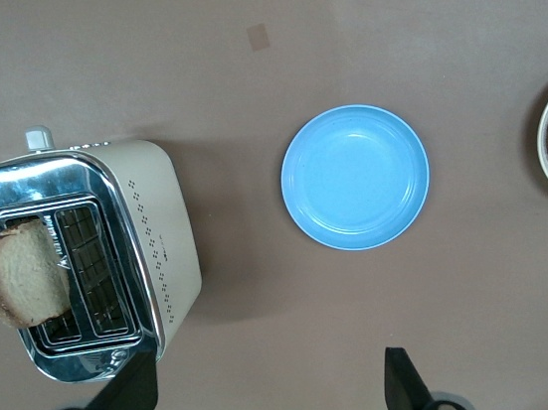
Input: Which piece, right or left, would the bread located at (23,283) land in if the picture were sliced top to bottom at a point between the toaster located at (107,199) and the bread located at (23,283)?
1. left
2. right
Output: 1.
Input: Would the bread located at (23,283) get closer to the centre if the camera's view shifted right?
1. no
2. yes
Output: 1.
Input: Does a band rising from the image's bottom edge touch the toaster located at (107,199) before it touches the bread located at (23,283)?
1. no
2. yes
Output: 1.
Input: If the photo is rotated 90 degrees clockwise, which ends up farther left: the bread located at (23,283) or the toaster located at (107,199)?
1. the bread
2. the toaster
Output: 1.
